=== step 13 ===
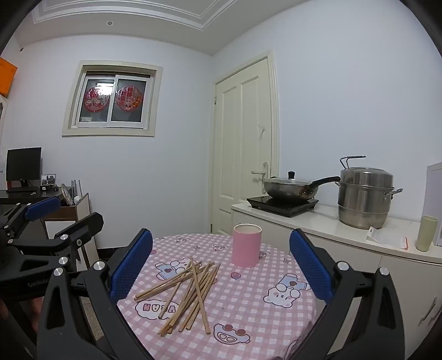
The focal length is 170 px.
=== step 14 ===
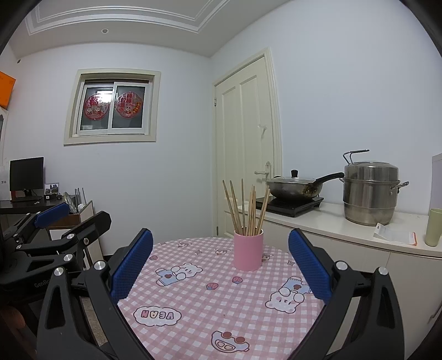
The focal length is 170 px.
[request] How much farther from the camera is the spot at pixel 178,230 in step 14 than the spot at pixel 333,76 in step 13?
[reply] 1055 mm
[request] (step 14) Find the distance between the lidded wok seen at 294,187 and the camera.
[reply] 727 mm
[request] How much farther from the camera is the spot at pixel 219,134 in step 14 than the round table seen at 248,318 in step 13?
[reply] 1624 mm
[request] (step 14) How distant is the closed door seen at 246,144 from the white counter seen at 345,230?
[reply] 1175 mm
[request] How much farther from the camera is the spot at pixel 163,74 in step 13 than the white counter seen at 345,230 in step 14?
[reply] 1149 mm
